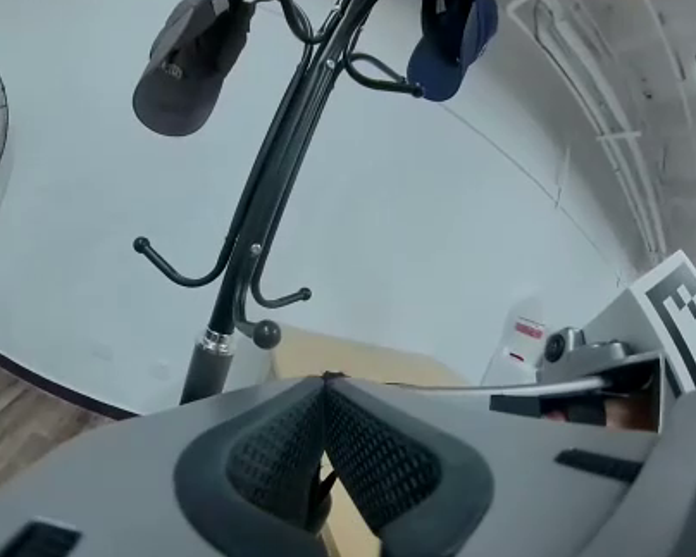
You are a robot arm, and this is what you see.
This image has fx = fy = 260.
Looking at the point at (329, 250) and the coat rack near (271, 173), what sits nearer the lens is the coat rack near (271, 173).
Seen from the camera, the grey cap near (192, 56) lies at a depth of 28.3 cm.
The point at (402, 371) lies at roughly 127.5 cm from the camera.
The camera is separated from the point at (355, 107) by 119.5 cm.
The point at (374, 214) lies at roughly 133.7 cm from the camera.
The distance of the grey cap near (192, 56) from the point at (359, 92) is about 114.9 cm.
